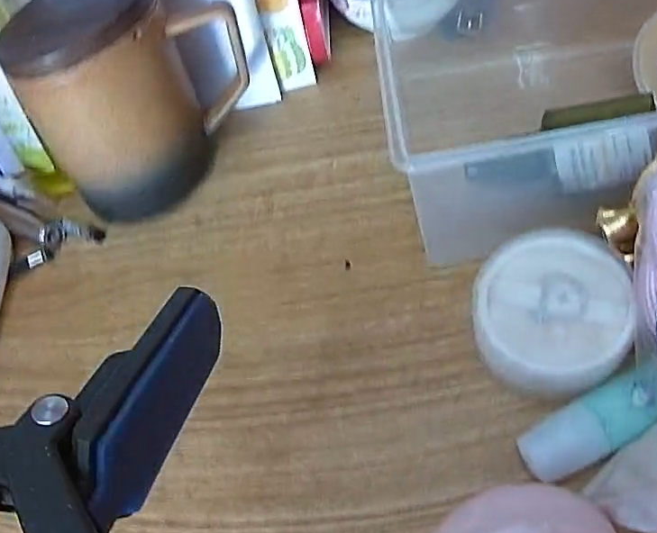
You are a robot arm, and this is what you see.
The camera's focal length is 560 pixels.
Need depth of point [245, 235] from the camera.
28.0 cm
What's the z-distance of point [127, 85] from the camera?
23.3 cm
Estimate the camera's range to point [189, 324].
10.7 cm
Not the pixel distance, the real one: how far is point [249, 491] from point [189, 324]?
12.7 cm
What's the 3D distance point [495, 329] to point [450, 259]?
5.7 cm
Guess how far point [249, 491] is from the lens.
20.7 cm
What's the depth to point [450, 259]?
24.2 cm
